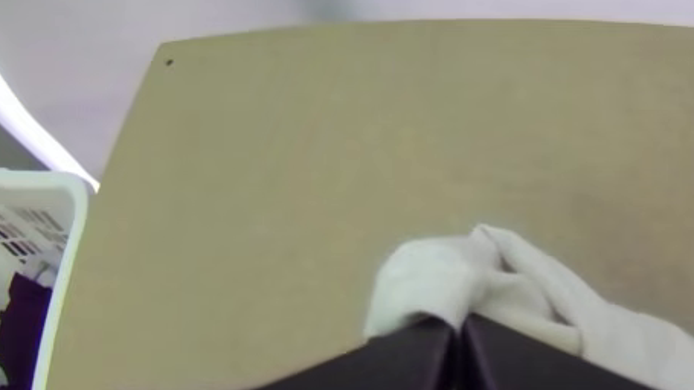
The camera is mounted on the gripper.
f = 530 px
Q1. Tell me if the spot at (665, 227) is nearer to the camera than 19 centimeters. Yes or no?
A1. no

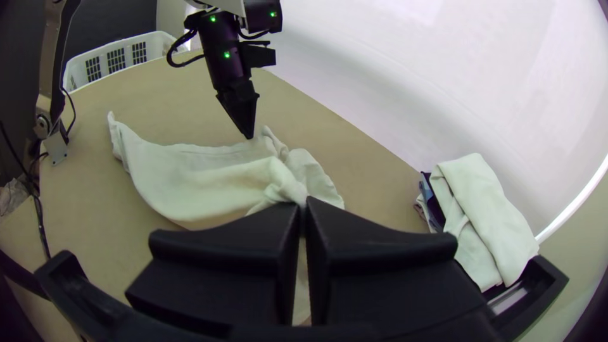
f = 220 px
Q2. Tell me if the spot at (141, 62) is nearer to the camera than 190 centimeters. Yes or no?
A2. yes

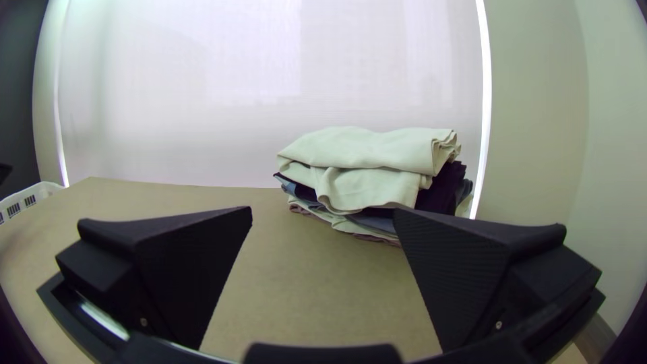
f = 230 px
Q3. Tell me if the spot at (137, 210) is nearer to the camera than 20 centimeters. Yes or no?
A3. no

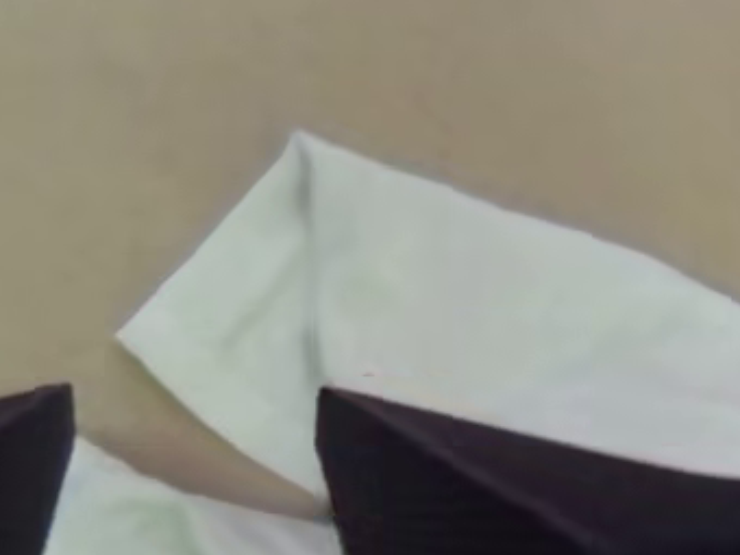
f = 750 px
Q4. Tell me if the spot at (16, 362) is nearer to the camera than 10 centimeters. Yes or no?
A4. no

